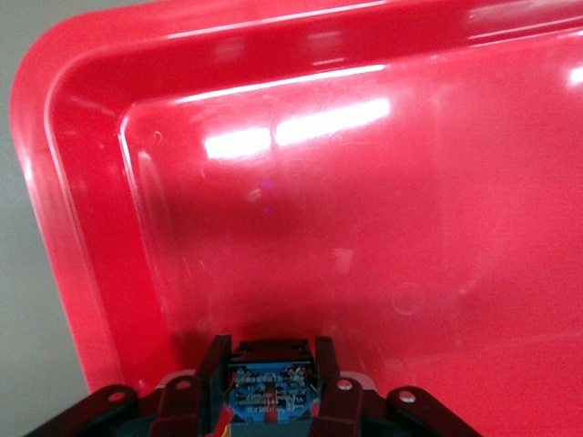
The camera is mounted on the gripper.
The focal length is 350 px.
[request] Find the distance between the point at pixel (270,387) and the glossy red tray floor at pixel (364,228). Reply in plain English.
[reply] Measured point to point, the point at pixel (270,387) and the glossy red tray floor at pixel (364,228) are 3.0 in apart.
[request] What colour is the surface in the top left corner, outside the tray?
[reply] Grey
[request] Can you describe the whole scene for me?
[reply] A shiny red plastic tray with a rounded corner and raised rim fills most of the view, resting on a grey surface. Bright lights reflect off the tray, which looks empty. Black gripper parts with screws and a blue circuit-like piece show along the bottom edge.
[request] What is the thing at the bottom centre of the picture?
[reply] Part of a black robotic gripper
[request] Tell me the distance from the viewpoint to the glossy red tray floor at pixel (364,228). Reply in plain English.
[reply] Looking through the camera, the glossy red tray floor at pixel (364,228) is about 6.2 in away.
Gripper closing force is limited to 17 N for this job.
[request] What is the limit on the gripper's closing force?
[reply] 17 N
